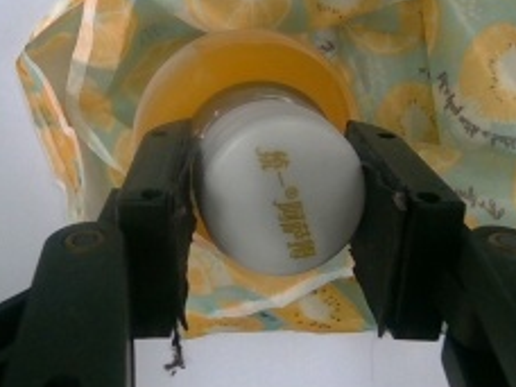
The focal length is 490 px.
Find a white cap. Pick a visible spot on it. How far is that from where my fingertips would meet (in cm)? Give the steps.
Where the fingertips would meet: at (257, 168), depth ≈ 11.2 cm
White cap: at (281, 186), depth ≈ 8.9 cm
Ahead = object depth - fingertip depth = 8.9 - 11.2 = -2.3 cm
Right of the fingertips ≈ 0.3 cm
Down from the fingertips ≈ 0.2 cm
Distance = √(ahead² + right² + down²) = √((-2.3)² + 0.3² + 0.2²) = 2.3 cm
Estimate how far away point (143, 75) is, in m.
0.26
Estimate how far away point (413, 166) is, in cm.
8.8
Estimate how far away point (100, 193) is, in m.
0.25
